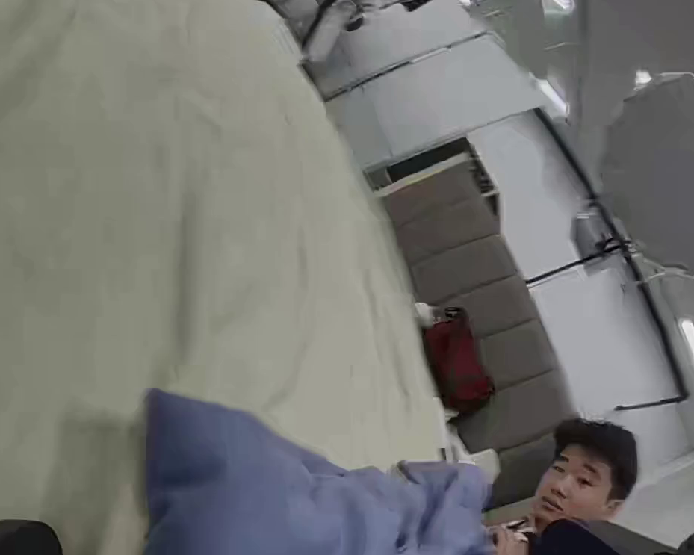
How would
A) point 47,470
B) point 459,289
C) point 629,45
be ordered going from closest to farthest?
point 47,470, point 459,289, point 629,45

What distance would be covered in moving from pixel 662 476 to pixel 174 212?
7.659 meters

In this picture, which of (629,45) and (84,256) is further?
(629,45)

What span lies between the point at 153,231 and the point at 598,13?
8.525 m

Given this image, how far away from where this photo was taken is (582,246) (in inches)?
258.98

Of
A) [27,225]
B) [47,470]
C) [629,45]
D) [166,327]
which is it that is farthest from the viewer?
[629,45]

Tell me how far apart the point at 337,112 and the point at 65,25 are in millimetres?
3531

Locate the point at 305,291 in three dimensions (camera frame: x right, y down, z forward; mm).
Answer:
(-29, 10, 301)

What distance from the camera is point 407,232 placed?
1.455 metres

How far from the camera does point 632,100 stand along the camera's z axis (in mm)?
1446

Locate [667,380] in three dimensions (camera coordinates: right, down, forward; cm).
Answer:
(516.2, 147.8, 544.7)

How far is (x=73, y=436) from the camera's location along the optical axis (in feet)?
0.259

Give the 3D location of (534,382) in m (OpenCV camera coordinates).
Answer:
(0.537, 0.286, 1.111)

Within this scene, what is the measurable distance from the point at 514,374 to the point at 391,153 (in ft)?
7.314

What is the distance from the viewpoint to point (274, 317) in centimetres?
22.6

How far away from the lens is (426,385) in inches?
32.57

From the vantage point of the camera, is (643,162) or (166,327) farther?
(643,162)

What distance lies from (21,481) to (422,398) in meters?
0.691

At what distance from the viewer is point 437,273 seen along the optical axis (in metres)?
1.351

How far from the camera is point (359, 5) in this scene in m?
2.234

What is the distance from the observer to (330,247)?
43.4 cm

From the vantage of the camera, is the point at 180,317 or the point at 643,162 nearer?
the point at 180,317

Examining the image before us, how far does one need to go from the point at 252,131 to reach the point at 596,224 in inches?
305.17
